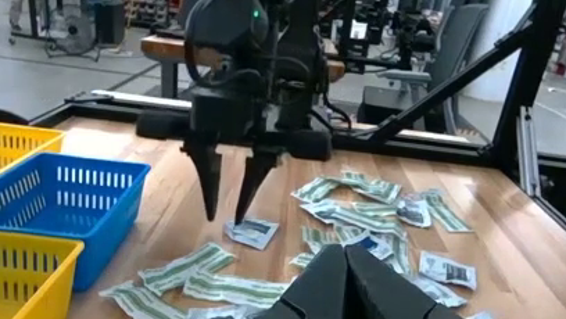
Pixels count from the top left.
What depth does the camera see the surface at 96,211 at in centimeters?
Answer:
approx. 46.4 centimetres
Assess if the surface at 194,207 is at a larger distance from the camera than the surface at 344,151. (Y/N)
Answer:
N
If you stretched a string from the surface at 538,296 straight to the surface at 376,197, how long would it be in centimeters?
Answer:
approx. 22.4 centimetres
Identify whichever of the surface at 113,50 and the surface at 538,296 lies farther from the camera.
Answer:
the surface at 113,50
Give the depth of the surface at 376,197 relative to the camera. Use centimeters.
Answer:
approx. 57.8 centimetres
Could you estimate how far the surface at 22,92 is from the camera in centimeters?
Answer:
approx. 338.1 centimetres
